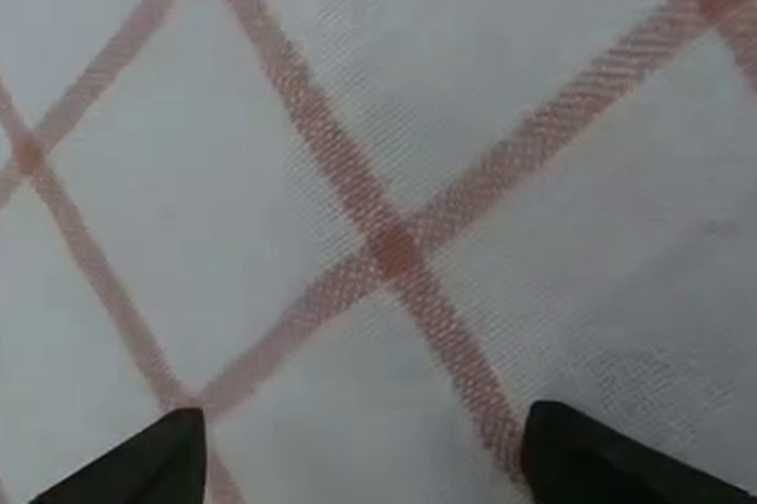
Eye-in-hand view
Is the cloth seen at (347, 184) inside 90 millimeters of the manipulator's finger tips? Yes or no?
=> yes
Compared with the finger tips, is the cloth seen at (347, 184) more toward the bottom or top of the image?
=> top
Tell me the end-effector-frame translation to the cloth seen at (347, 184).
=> left 5 millimeters, up 36 millimeters, forward 20 millimeters
